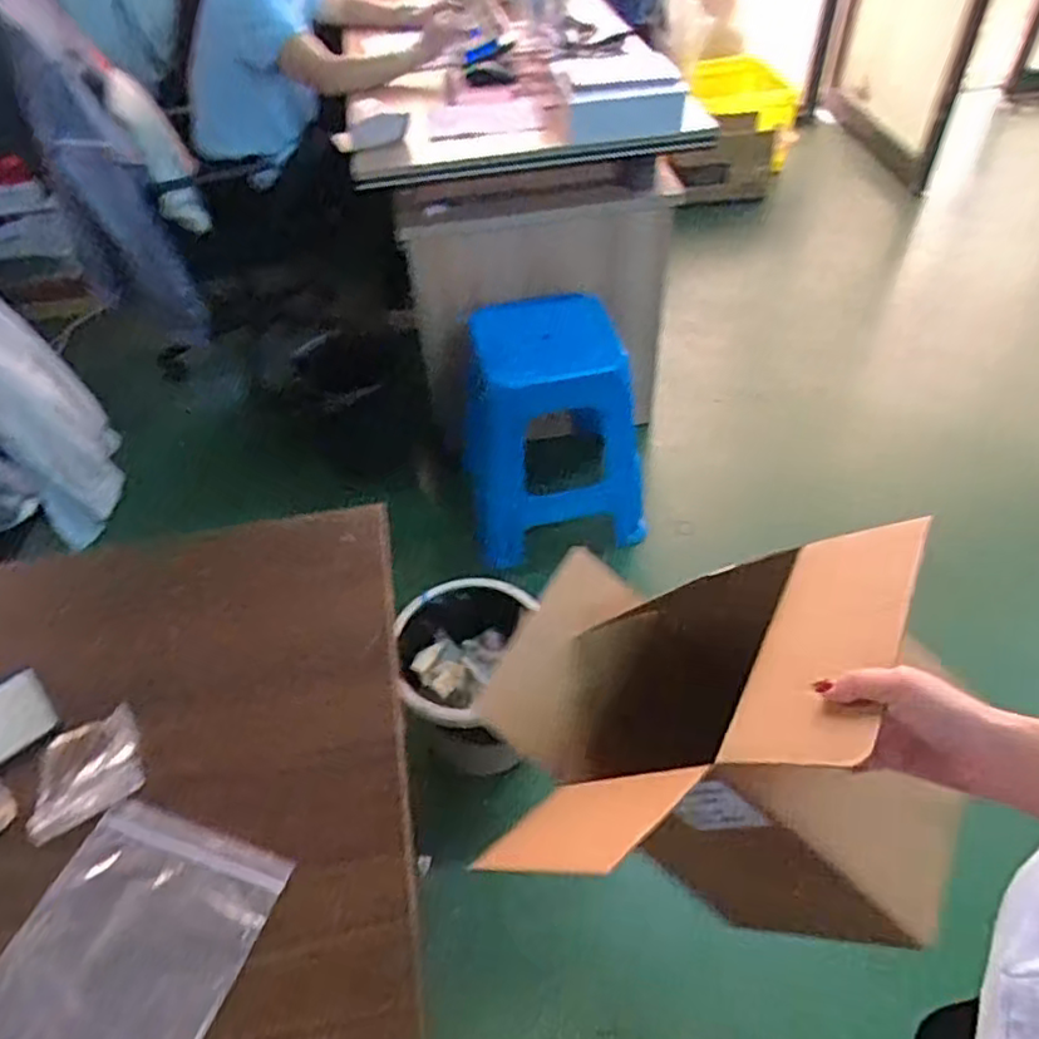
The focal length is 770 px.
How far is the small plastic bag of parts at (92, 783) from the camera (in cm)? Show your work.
Opposite edges: (25, 825), (142, 764)
Real size ≈ 11.1 cm
Size in the image = √((142 - 25)² + (825 - 764)²) = 132 px
Distance = focal length · real size / size in the image = 770 · 11.1 / 132 = 64.8 cm
